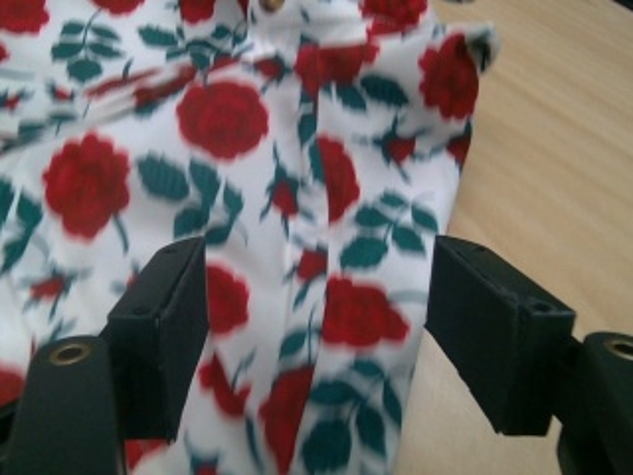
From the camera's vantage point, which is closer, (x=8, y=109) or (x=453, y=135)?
(x=8, y=109)

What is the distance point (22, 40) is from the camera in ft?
0.60

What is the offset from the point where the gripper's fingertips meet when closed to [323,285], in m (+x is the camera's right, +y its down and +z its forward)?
(0.003, 0.010, 0.051)

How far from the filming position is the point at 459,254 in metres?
0.09

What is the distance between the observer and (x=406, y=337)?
16.3 cm

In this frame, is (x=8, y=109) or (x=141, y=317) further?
(x=8, y=109)

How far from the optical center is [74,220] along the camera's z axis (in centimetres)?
15.0

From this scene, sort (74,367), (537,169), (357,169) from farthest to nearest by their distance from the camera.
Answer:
(537,169), (357,169), (74,367)

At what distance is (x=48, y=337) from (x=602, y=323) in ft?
0.71

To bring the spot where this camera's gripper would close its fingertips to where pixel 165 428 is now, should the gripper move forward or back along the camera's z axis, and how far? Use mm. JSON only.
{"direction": "back", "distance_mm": 43}

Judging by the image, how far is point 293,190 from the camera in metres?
0.17

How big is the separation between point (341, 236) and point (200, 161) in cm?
6.3

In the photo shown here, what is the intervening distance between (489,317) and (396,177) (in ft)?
0.39

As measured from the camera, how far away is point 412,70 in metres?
0.19

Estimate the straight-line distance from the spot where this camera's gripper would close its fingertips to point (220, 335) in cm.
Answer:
5.4

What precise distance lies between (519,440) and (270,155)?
140 mm

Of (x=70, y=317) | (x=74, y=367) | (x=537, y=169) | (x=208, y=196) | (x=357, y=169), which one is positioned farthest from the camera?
(x=537, y=169)

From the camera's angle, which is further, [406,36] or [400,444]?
[406,36]

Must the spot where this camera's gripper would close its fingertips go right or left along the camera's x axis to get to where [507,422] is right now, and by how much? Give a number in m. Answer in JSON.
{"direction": "right", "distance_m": 0.034}

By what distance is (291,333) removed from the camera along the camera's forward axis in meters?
0.15

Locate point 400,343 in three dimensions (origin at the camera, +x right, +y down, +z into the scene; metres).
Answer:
(0.030, 0.039, 0.161)

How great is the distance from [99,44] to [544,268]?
0.23 m

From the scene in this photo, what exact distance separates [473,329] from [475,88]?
0.468 ft

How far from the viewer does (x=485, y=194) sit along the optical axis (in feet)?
0.69

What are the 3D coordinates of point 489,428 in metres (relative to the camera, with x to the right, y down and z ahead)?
(0.061, 0.068, 0.157)

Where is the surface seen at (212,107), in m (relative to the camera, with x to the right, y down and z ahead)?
(-0.042, -0.052, 0.170)

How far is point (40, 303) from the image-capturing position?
13.6 cm
